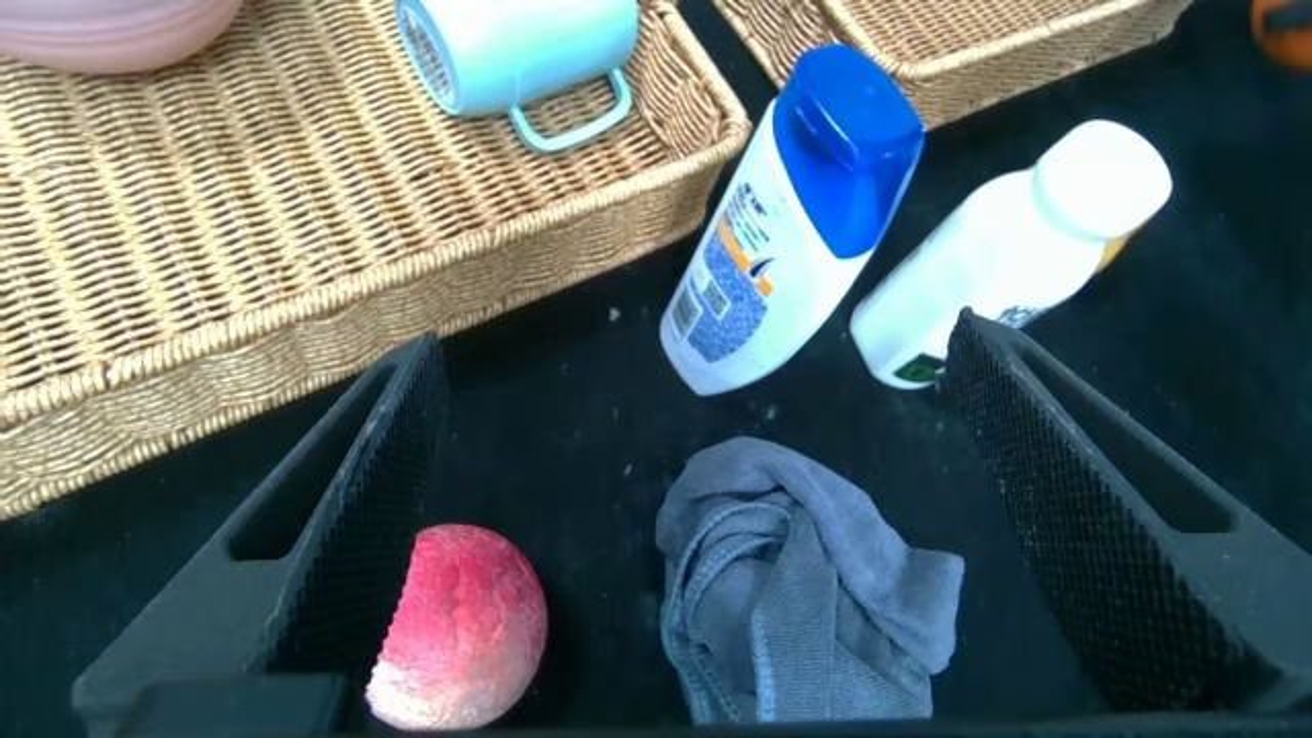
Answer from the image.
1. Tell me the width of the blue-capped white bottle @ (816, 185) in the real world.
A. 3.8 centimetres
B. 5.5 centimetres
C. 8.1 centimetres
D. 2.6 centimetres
B
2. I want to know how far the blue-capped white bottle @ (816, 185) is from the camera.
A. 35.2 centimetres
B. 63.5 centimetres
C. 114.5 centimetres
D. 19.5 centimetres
D
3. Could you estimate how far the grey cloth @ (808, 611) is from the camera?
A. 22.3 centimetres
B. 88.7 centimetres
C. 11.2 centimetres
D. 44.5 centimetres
A
